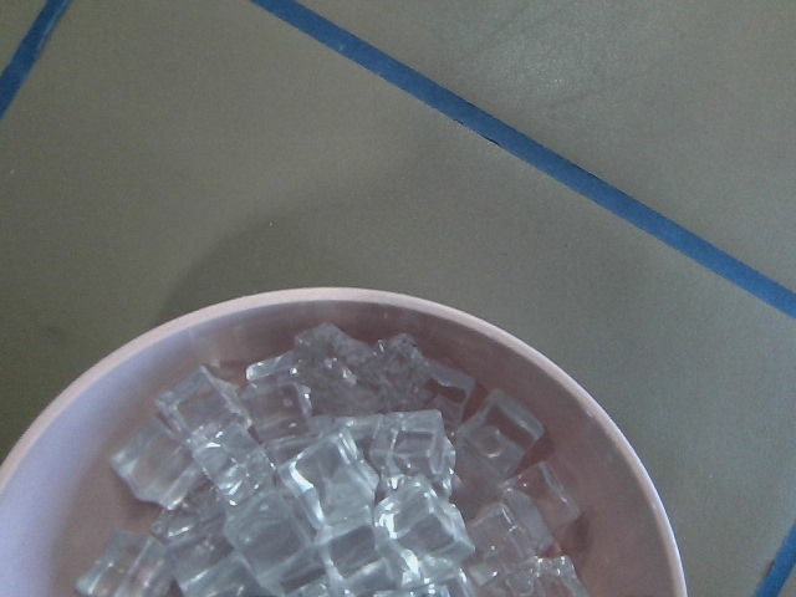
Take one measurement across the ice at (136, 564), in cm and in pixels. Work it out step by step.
Real size ≈ 2.5 cm
Edge pixels: (93, 564), (168, 564)
Size in the image = 168 − 93 = 75 px
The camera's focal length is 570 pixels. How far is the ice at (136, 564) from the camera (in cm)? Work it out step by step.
Depth = focal length × real size ÷ size in the image = 570 × 2.5 ÷ 75 = 19.0 cm
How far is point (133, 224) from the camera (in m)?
0.25
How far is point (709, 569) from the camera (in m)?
0.26
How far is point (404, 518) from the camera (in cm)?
19.2
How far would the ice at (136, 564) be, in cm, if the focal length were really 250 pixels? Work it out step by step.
Depth = focal length × real size ÷ size in the image = 250 × 2.5 ÷ 75 = 8.3 cm
